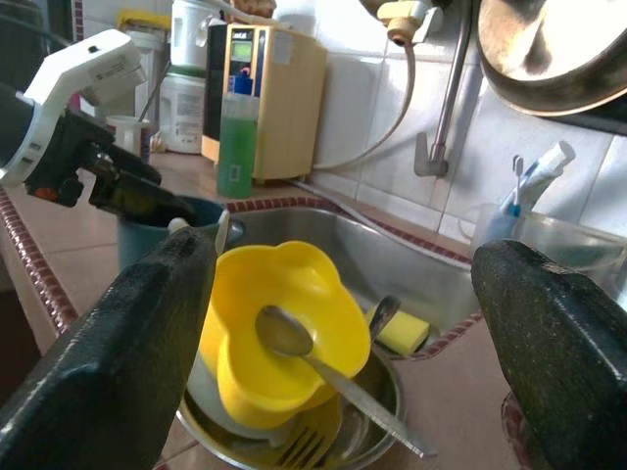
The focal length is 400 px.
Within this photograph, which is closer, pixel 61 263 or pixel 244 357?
pixel 244 357

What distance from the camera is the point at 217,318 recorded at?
200 millimetres

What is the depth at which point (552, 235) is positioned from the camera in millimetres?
460

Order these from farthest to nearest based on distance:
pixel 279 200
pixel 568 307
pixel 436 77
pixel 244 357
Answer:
pixel 279 200
pixel 436 77
pixel 244 357
pixel 568 307

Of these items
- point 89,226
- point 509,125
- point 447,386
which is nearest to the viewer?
point 447,386

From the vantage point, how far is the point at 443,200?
67.8 centimetres

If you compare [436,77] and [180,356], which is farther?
[436,77]

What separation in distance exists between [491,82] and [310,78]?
13.44 inches

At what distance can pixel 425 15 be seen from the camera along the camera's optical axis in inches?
17.81

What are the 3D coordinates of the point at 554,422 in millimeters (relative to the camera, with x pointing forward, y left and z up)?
(70, -43, -35)

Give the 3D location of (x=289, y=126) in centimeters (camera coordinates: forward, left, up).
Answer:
(76.6, 4.9, 19.8)

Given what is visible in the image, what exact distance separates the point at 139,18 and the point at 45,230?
2.808 ft

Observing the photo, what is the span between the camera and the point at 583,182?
0.53m

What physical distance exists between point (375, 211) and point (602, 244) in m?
0.38

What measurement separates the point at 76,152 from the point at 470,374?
338 mm

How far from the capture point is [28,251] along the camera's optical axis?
411 millimetres

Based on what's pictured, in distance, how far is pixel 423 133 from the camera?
60.8 centimetres

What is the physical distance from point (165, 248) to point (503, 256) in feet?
0.24

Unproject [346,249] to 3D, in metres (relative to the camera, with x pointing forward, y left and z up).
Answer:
(0.725, -0.059, -0.039)

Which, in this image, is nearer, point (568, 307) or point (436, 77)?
point (568, 307)

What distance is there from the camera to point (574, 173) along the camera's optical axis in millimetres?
537

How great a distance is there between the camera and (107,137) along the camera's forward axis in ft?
0.85
